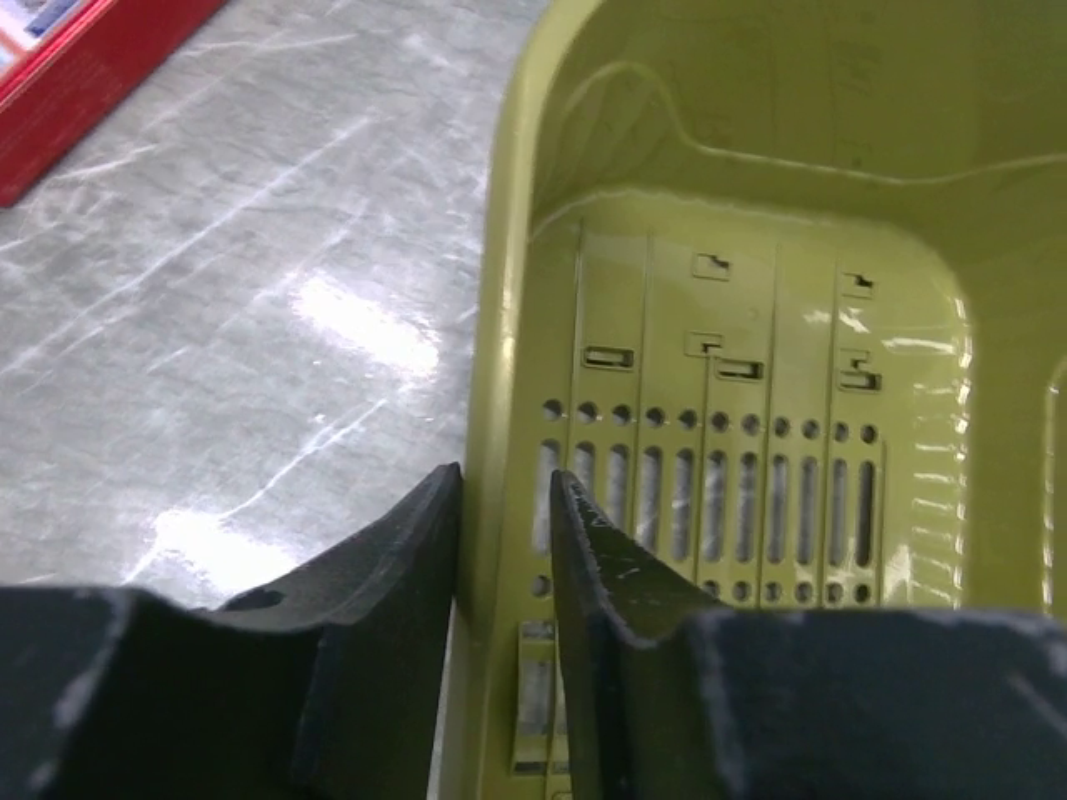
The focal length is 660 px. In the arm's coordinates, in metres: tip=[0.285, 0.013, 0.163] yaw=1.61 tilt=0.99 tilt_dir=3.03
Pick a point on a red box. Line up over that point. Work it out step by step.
Red box: pixel (75, 57)
Spot straight below the gripper: (505, 481)
Gap right in the picture ≈ -0.150 m
Gap up in the picture ≈ 0.159 m
Picture right, in the arm's axes = (cos(yaw), sin(yaw)) = (cos(1.61), sin(1.61)) = (-0.039, 0.999)
Picture up, in the arm's axes = (-sin(yaw), cos(yaw)) = (-0.999, -0.039)
Move = gap right × picture right + gap up × picture up = -0.150 × (-0.039, 0.999) + 0.159 × (-0.999, -0.039) = (-0.153, -0.156) m
Goal = tip + move = (0.285, 0.013) + (-0.153, -0.156) = (0.132, -0.143) m
Length of the move = √((-0.153)² + (-0.156)²) = 0.219 m
Lined up before the move (within 0.02 m)? 0.219 ≥ 0.02, so no
